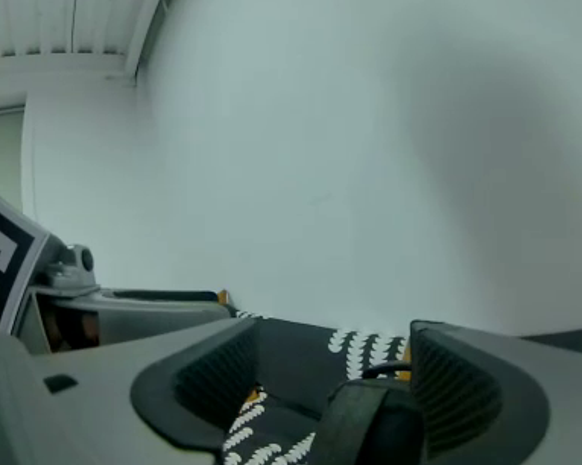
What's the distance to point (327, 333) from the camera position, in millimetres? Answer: 641
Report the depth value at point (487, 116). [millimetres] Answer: 262
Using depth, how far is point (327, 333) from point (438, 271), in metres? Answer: 0.377
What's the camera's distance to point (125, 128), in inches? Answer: 64.0
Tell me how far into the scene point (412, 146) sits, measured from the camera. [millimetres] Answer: 373
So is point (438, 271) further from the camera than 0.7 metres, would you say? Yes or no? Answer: no
